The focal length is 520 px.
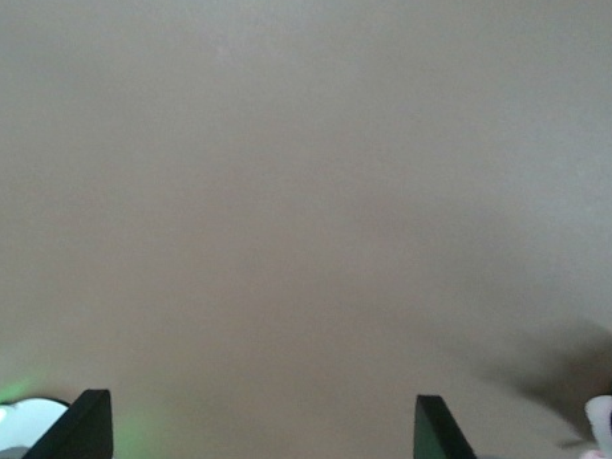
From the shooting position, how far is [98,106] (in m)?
0.58

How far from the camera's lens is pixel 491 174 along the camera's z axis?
1.835 ft

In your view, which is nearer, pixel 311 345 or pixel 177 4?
pixel 177 4

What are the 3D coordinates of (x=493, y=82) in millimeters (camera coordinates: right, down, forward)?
(193, -152, 534)

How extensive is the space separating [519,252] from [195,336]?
39.9cm

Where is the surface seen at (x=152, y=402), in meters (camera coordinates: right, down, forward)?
(-0.205, 0.231, 0.677)

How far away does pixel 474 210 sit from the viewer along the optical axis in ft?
1.87

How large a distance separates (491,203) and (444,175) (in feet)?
0.20

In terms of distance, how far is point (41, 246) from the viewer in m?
0.63

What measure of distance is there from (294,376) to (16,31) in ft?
1.70

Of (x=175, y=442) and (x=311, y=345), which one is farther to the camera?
(x=175, y=442)

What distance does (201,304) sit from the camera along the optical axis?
0.63 metres

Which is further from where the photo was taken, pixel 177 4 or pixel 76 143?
pixel 76 143

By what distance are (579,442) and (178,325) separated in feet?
1.70

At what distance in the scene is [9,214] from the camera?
2.059 feet

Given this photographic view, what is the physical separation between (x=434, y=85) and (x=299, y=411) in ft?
1.40

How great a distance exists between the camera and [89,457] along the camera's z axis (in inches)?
5.34

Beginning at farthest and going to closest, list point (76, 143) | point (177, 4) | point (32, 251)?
point (32, 251)
point (76, 143)
point (177, 4)

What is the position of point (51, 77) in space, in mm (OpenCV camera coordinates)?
(-291, -173, 578)

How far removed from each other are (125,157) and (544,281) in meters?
0.50

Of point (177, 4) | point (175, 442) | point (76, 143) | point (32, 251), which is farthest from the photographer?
point (175, 442)

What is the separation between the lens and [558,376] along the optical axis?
2.007 feet

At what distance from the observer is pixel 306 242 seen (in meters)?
0.60
